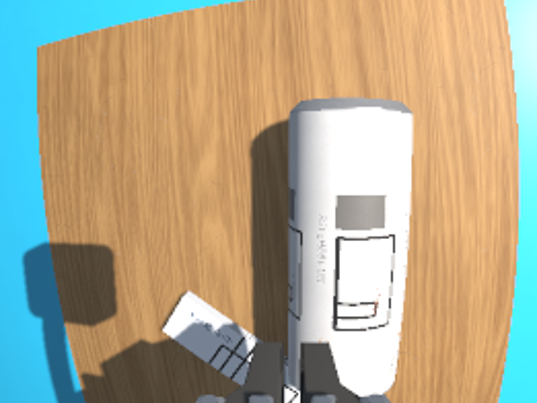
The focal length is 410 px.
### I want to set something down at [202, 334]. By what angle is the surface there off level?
0°

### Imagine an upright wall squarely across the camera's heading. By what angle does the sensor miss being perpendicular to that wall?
16°

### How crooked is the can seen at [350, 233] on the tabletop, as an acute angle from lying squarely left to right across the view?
90°

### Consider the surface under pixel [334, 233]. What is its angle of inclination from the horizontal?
11°

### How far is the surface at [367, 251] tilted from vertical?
72°

